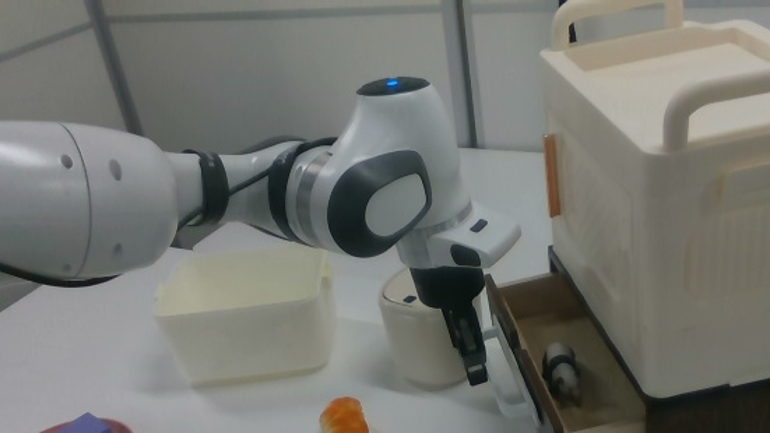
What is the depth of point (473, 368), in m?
0.951
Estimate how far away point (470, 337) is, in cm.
88.5
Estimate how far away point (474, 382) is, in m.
0.962
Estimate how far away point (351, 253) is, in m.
0.755
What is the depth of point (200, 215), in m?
0.750
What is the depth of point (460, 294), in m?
0.870
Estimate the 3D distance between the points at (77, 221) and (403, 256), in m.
0.359
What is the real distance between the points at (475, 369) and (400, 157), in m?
0.293
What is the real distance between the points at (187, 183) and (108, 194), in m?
0.169
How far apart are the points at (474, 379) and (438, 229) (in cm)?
21.1
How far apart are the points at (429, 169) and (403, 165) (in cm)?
4.3
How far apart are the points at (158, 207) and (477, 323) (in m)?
0.405
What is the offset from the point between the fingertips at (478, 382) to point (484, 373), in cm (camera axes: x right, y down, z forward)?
0.6, -1.0, -1.3
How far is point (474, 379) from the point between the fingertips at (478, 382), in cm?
2.1
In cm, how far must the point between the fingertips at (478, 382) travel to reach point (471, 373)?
2.8
